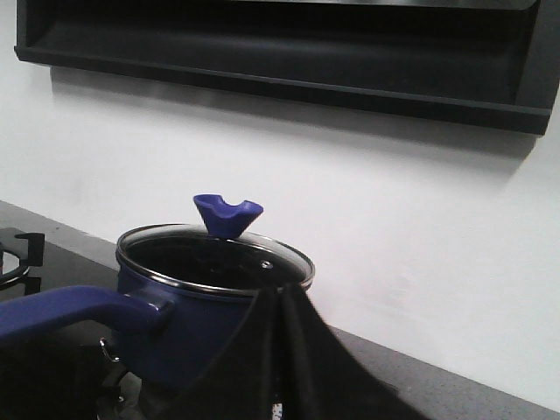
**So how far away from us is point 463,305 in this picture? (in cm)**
55.2

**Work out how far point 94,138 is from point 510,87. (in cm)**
70.5

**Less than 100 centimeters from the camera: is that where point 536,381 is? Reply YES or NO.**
YES

